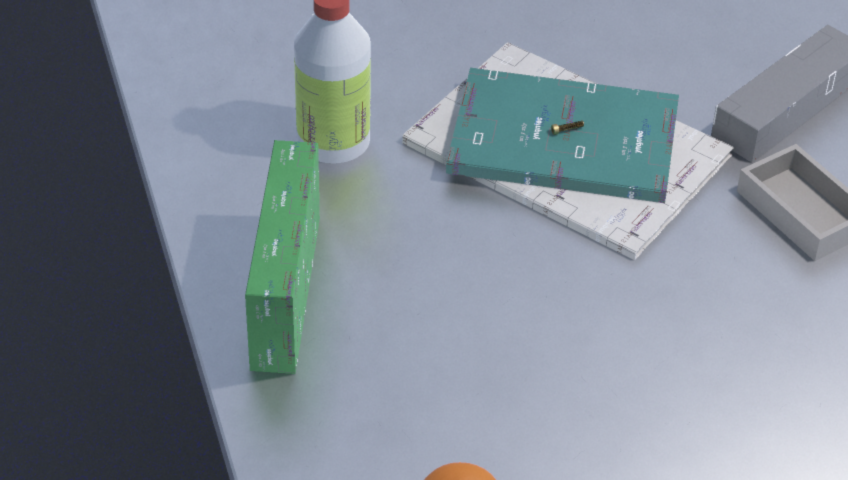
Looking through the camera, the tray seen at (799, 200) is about 1.64 meters away.
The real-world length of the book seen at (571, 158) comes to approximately 0.19 meters.
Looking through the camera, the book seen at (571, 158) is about 1.64 meters away.
